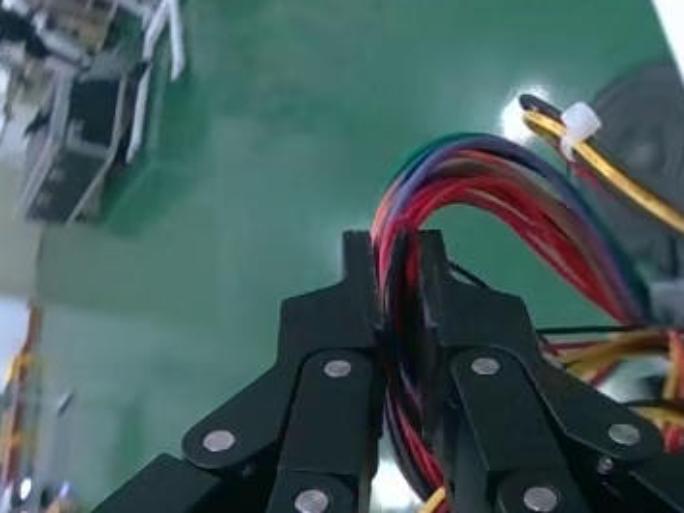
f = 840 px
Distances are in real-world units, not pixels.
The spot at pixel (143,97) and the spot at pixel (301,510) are 5.73 meters apart.
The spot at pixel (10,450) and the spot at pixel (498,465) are 6.78 meters apart.
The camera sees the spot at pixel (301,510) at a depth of 0.09 meters.
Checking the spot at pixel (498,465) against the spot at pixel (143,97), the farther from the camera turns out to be the spot at pixel (143,97).
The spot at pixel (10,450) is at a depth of 6.24 meters.
